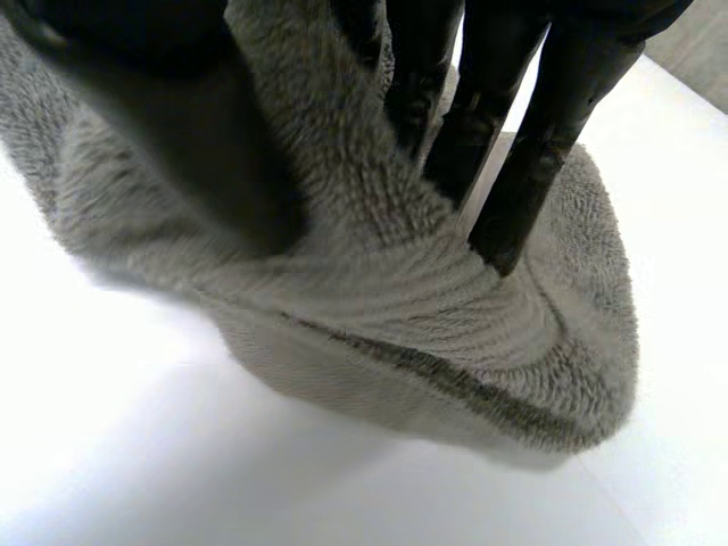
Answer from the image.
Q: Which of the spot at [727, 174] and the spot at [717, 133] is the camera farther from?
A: Of the spot at [727, 174] and the spot at [717, 133], the one with the larger depth is the spot at [717, 133].
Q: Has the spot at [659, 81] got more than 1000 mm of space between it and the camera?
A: Nope
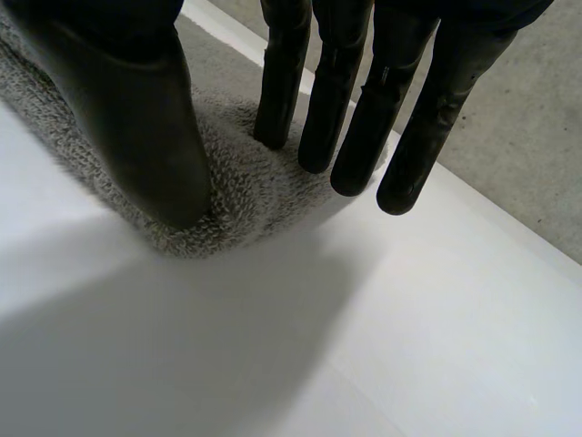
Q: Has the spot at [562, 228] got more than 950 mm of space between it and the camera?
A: Nope
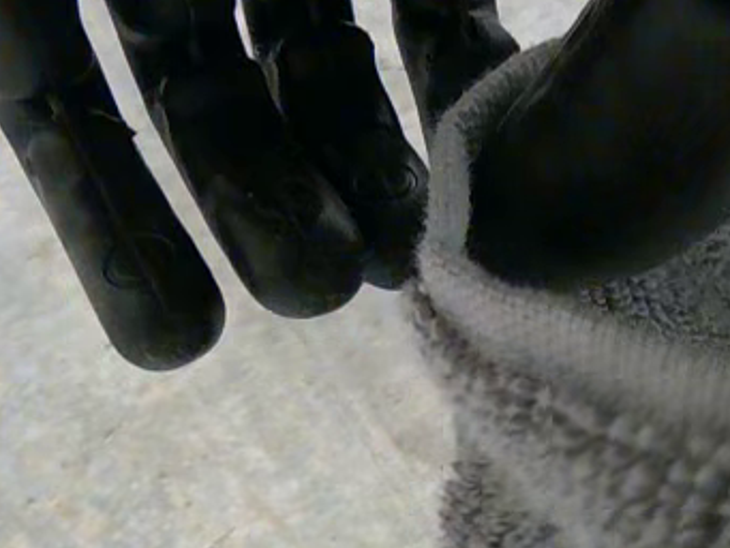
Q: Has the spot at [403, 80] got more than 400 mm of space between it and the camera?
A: Yep
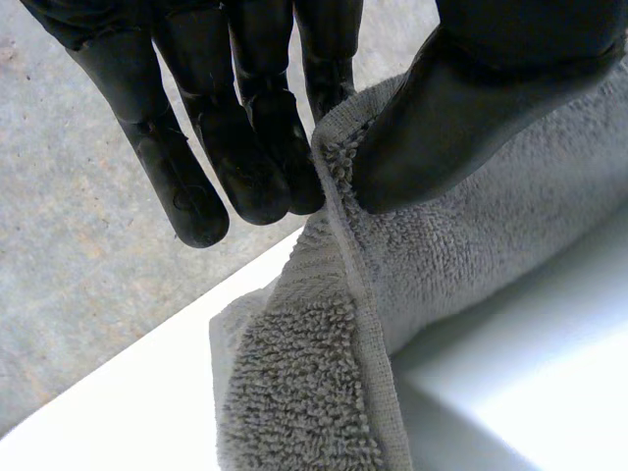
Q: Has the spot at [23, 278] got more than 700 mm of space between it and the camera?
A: Nope
